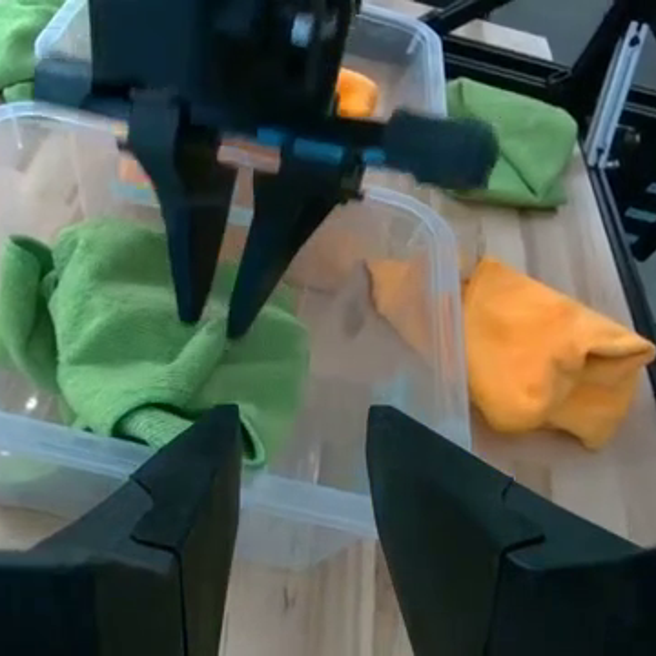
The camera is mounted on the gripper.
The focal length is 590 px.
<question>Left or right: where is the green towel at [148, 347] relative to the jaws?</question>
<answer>left</answer>
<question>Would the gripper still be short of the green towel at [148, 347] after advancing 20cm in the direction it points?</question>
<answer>no</answer>
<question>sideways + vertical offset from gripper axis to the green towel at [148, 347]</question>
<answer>6.1cm to the left and 4.4cm down</answer>
